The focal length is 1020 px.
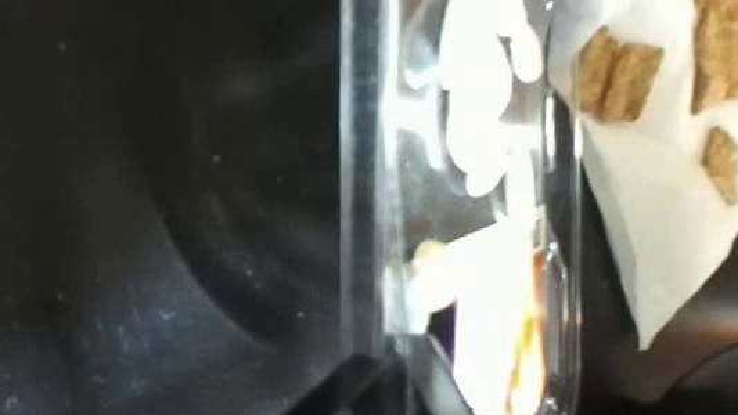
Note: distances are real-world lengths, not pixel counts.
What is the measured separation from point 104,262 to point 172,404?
0.103 feet

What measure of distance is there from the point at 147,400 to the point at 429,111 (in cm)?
7.1

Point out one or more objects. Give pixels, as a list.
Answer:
- clear tray [367, 56]

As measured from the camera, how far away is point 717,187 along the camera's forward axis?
318 mm

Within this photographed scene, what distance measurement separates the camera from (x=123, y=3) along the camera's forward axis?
0.173 metres

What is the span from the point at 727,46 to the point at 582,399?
108mm

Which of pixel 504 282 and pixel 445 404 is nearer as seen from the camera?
pixel 445 404

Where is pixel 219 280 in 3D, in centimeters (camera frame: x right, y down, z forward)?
(-2.9, 1.4, 19.1)

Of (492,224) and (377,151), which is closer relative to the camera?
(377,151)

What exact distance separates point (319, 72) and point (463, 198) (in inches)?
1.81

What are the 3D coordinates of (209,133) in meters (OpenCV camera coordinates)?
(-0.030, -0.014, 0.188)

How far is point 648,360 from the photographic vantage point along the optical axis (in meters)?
0.315

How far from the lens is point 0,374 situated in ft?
0.513

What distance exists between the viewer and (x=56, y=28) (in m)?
0.163

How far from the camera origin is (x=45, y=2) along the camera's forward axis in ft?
0.528

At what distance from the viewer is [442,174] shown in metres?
0.177

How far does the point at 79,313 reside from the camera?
16.8 cm
